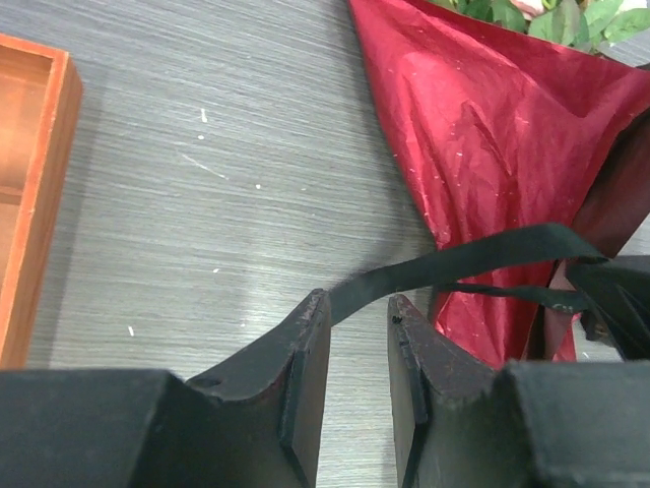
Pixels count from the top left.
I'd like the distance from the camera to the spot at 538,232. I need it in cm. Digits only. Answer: 26.0
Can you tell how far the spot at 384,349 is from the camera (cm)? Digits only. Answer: 36.8
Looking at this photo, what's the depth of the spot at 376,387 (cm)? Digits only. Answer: 36.2
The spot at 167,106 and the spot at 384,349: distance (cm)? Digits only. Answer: 25.6
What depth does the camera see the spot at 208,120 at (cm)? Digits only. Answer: 34.5
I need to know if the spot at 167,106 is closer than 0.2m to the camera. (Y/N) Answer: N
